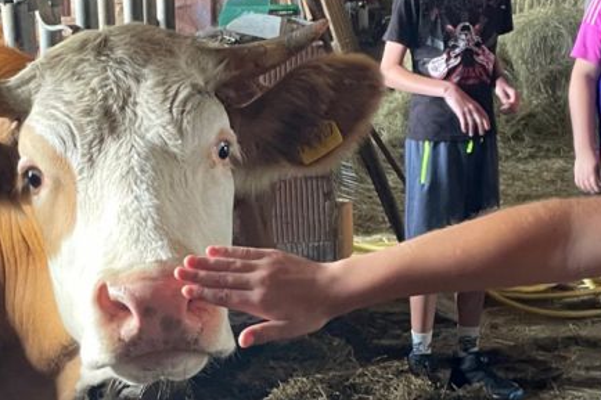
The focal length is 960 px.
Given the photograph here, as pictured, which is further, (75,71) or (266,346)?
(266,346)

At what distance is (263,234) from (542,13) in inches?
220

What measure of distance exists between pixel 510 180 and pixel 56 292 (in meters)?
5.57

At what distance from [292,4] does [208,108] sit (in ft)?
13.6

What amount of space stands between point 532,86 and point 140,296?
23.7ft

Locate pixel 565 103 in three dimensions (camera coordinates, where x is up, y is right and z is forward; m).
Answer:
(0.83, 2.28, 8.24)

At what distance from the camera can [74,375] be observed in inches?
85.2

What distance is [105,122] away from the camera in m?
1.83

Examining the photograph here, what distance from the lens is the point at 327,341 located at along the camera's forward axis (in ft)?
13.6

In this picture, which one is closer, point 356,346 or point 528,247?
point 528,247

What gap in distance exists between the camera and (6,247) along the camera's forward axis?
2.20 m

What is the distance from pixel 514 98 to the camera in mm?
3569

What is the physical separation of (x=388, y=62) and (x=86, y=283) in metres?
2.10

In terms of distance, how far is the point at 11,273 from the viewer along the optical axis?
7.21 ft

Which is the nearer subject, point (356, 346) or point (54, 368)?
point (54, 368)

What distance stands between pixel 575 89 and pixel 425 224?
0.75 meters

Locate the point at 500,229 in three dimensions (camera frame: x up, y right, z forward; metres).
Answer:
(-0.05, 0.35, 1.69)

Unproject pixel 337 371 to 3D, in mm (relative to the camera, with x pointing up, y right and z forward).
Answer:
(-660, 141, 3770)

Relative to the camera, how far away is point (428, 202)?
3687 millimetres

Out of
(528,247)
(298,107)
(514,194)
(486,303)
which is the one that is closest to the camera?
(528,247)

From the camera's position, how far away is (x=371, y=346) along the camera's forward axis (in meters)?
4.31

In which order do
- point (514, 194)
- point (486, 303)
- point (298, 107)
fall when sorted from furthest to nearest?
point (514, 194), point (486, 303), point (298, 107)

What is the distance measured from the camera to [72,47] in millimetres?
1975
